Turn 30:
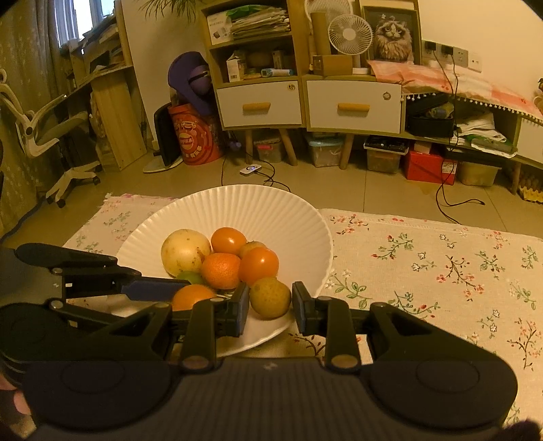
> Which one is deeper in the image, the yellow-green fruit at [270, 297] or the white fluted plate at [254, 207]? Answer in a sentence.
The white fluted plate is further away.
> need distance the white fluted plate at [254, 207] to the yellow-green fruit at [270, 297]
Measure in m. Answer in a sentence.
It's about 0.150 m.
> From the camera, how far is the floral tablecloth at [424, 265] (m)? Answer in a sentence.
The camera is 0.213 m from the floral tablecloth at [424, 265].
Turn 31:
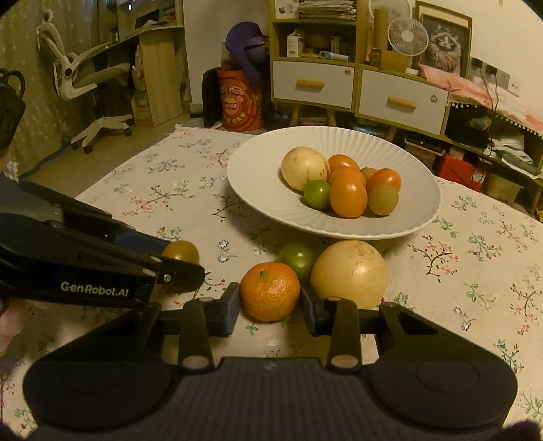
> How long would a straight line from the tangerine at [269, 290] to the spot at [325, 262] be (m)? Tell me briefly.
approx 0.042 m
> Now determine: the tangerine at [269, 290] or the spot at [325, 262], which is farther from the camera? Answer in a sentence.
I think the spot at [325, 262].
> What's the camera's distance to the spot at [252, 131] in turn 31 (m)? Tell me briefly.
Roughly 1.264 m.
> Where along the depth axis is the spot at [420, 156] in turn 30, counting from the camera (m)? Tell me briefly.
Depth: 0.835 m.
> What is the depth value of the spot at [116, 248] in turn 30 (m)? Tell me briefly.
Approximately 0.297 m.
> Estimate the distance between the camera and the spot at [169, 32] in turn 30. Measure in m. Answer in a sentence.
It's 1.038 m away.
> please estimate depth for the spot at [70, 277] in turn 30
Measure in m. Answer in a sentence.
I'd say 0.119 m.
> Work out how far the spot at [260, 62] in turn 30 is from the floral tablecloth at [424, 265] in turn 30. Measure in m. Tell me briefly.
1.074 m
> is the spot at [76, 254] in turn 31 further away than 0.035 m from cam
yes
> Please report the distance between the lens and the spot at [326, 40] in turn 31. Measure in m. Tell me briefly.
0.882 m.
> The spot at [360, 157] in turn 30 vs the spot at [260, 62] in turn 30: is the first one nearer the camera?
no
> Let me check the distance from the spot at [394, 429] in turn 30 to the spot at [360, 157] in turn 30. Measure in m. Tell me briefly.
Straight line: 1.209 m.
